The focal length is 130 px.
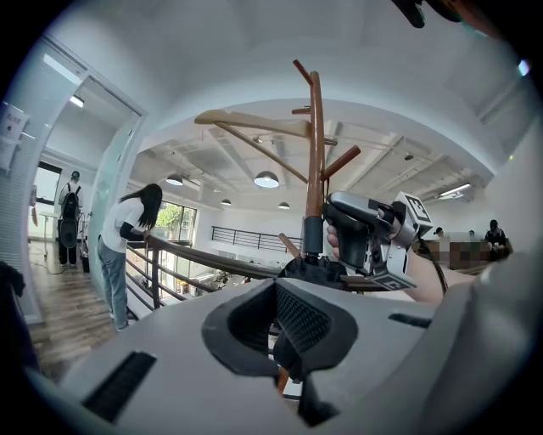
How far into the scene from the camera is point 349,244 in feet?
0.636

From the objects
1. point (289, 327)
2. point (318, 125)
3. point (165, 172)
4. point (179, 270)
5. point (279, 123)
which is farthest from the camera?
point (179, 270)

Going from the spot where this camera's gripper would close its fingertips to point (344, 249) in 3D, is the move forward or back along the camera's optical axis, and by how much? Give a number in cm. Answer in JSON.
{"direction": "forward", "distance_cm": 8.0}

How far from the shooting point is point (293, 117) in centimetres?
95.4

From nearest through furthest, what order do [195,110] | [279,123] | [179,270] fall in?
[279,123] < [195,110] < [179,270]

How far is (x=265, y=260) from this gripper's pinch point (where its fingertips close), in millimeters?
6376

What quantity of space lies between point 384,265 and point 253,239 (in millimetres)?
6348

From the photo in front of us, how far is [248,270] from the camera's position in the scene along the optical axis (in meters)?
0.710

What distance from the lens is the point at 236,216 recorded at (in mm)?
6485

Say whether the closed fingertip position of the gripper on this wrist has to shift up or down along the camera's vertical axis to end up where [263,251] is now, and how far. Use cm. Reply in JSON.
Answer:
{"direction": "down", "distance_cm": 164.3}

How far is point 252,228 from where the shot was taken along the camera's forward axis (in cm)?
632.0

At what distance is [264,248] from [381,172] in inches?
231.39

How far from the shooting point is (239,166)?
4139 mm

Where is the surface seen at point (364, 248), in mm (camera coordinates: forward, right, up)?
(187, 157, -54)

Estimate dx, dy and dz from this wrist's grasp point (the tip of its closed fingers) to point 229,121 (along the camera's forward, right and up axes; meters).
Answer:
(0.047, -0.070, 0.194)

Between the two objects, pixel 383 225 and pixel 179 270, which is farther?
pixel 179 270

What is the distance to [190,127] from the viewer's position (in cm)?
110.2

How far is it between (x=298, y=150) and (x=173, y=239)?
6360 millimetres

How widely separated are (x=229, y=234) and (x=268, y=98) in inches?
252.65

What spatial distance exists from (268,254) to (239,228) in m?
1.980

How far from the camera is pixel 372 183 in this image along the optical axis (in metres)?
4.313

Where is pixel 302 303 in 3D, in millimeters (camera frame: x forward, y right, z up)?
(71, 19, -55)

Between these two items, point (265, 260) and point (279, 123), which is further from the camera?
point (265, 260)

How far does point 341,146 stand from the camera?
9.986 ft

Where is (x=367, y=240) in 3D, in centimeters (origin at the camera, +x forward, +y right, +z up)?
(19.1, 16.6, -4.0)

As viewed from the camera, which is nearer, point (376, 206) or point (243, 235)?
point (376, 206)

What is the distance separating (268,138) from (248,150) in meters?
1.087
